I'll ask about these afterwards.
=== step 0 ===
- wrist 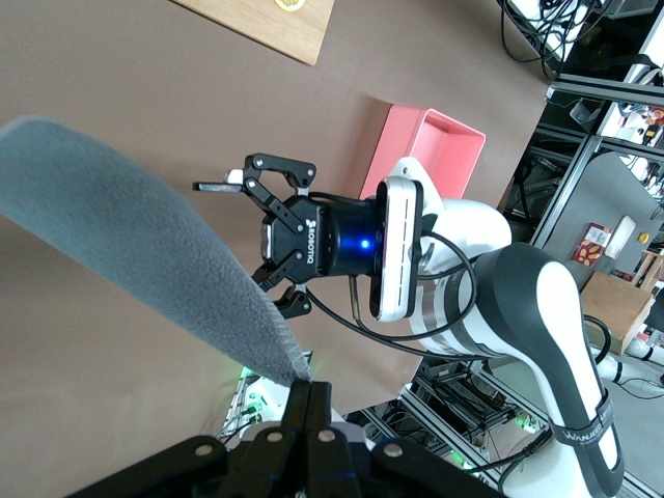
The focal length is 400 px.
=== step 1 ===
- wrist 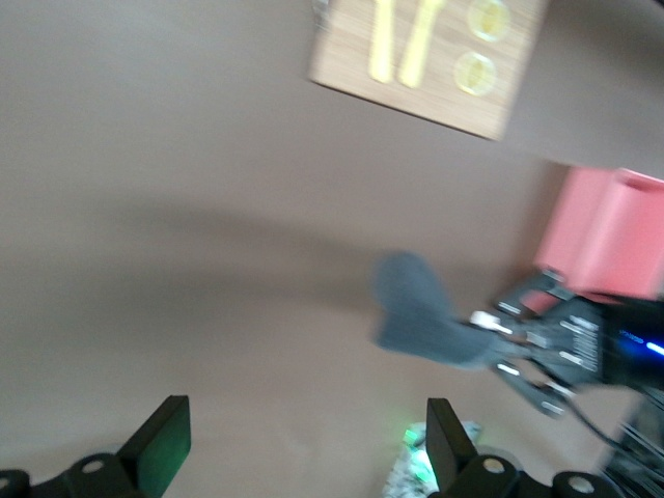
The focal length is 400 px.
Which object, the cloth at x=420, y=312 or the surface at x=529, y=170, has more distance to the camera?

the surface at x=529, y=170

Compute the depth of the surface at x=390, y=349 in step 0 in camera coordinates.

1353 millimetres

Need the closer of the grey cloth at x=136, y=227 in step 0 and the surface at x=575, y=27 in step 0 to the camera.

the grey cloth at x=136, y=227 in step 0

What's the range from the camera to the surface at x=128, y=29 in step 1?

476 millimetres

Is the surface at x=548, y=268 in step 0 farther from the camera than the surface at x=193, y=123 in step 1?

no

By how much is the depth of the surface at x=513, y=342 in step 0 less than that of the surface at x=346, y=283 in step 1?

355 millimetres

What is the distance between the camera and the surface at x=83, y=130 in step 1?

496 millimetres

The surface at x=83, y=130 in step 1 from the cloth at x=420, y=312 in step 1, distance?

461 millimetres

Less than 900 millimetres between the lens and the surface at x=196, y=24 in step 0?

yes

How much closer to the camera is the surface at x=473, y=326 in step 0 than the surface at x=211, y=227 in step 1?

215 millimetres

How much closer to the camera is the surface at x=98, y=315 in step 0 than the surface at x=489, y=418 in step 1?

344 millimetres

